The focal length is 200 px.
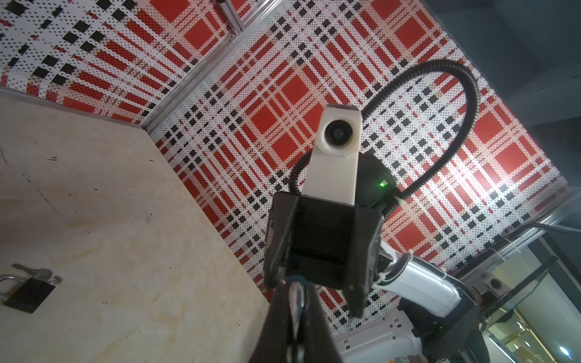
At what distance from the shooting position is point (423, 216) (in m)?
0.658

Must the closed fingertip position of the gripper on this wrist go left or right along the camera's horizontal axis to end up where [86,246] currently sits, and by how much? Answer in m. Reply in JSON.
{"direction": "left", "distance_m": 0.345}

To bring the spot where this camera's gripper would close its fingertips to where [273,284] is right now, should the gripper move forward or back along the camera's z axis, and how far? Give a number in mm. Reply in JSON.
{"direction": "forward", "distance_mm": 27}

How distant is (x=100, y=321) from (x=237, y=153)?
1.678 ft

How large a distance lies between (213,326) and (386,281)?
0.371m

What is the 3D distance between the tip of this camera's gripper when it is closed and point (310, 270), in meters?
0.084

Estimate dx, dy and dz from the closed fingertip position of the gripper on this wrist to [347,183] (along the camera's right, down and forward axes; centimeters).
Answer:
(4.7, -4.8, 8.4)

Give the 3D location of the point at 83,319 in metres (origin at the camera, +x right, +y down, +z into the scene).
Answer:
(-0.293, 0.180, 0.282)

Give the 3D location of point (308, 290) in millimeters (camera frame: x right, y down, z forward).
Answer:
(6, 43, 86)

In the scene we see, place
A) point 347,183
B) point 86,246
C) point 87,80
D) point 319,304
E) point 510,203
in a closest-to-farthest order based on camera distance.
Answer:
1. point 319,304
2. point 347,183
3. point 86,246
4. point 87,80
5. point 510,203

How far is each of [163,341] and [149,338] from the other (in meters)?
0.024

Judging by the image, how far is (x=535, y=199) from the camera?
2.036 feet

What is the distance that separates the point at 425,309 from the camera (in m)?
0.361

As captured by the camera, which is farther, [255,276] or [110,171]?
[255,276]

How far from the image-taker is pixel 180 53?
2.017 ft

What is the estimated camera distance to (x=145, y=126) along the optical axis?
71.3cm

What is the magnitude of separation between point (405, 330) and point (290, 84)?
0.675 m

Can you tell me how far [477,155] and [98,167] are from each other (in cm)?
101.7

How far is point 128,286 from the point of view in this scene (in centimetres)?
35.3

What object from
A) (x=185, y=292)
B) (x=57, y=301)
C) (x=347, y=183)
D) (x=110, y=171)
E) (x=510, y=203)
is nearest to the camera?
(x=347, y=183)

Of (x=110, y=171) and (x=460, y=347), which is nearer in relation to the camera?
(x=460, y=347)

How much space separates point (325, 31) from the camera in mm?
669

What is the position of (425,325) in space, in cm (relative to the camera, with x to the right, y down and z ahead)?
(23.1, 24.3, 36.2)

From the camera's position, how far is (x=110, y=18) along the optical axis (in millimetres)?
448

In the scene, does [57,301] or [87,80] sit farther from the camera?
[87,80]

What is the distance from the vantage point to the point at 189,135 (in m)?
0.736

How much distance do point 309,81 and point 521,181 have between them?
2.348ft
